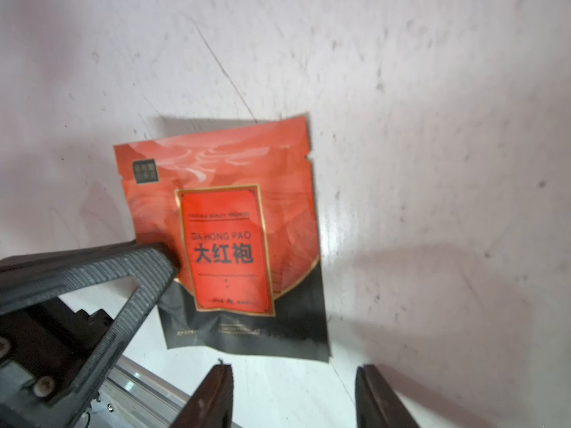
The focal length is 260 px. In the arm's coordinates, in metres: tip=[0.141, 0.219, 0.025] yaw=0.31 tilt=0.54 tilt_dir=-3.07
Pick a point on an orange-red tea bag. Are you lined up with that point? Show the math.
Orange-red tea bag: at (227, 249)
Where the gripper would land: (320, 349)
Error right in the picture ≈ -0.041 m
Error up in the picture ≈ 0.037 m
Picture right, in the arm's axes = (cos(yaw), sin(yaw)) = (cos(0.31), sin(0.31)) = (0.952, 0.305)
Picture up, in the arm's axes = (-sin(yaw), cos(yaw)) = (-0.305, 0.952)
Move = error right · picture right + error up · picture up = -0.041 · (0.952, 0.305) + 0.037 · (-0.305, 0.952) = (-0.050, 0.023) m
Target = tip + move = (0.141, 0.219) + (-0.050, 0.023) = (0.091, 0.242) m
Distance to move = √((-0.050)² + 0.023²) = 0.055 m
Lined up (within 0.02 m)? 0.055 ≥ 0.02, so no
